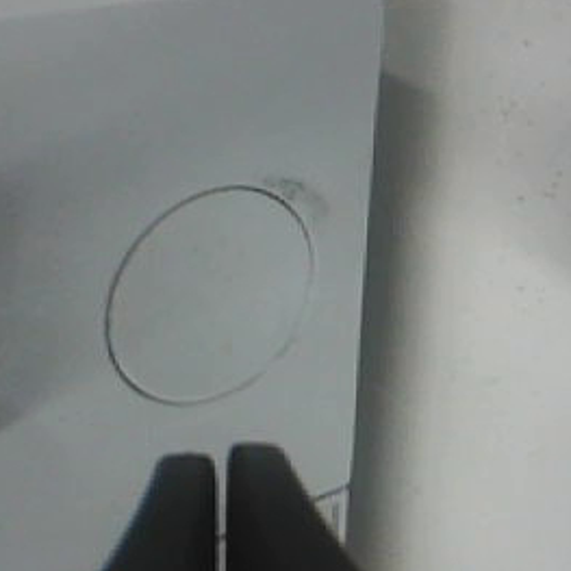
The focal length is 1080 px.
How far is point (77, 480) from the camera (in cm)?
15.5
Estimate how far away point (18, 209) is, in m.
0.134
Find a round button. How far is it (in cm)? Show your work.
Location: (209, 294)
Edges: (124, 383), (296, 211)
Size in pixels = sqrt((296 - 124)^2 + (383 - 211)^2) = 243 px
Actual size: about 3.4 cm
Depth = focal length * actual size / size in pixels = 1080 * 3.4 / 243 = 15.1 cm
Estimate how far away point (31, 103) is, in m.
0.130
